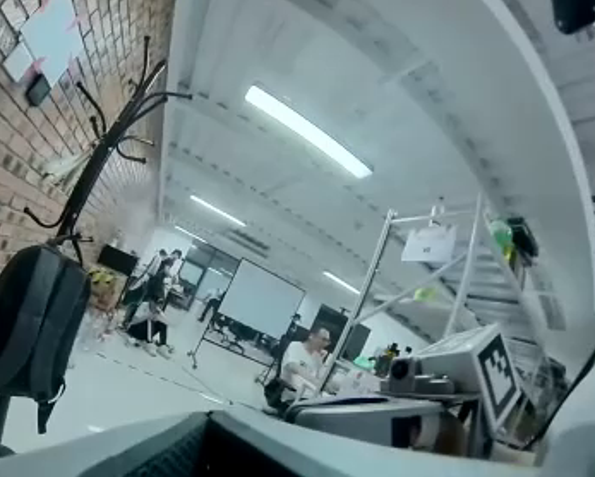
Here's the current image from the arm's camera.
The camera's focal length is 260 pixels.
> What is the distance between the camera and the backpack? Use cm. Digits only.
37
